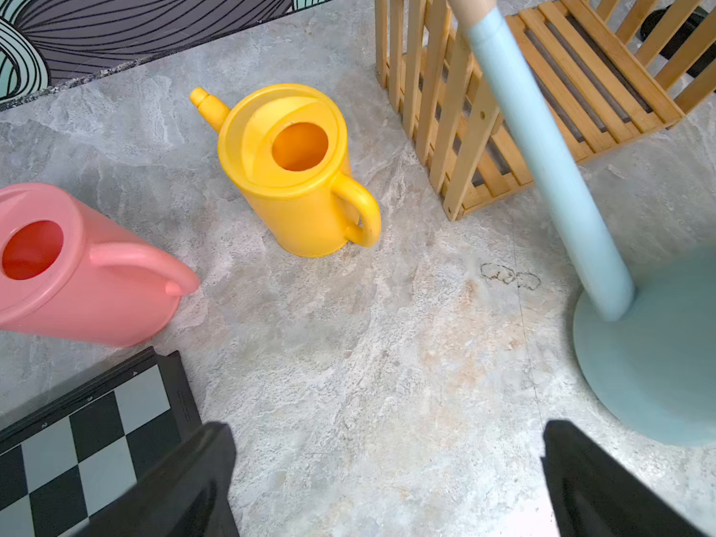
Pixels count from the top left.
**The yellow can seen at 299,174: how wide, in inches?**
3.3 in

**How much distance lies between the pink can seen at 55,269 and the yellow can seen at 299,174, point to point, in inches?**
6.4 in

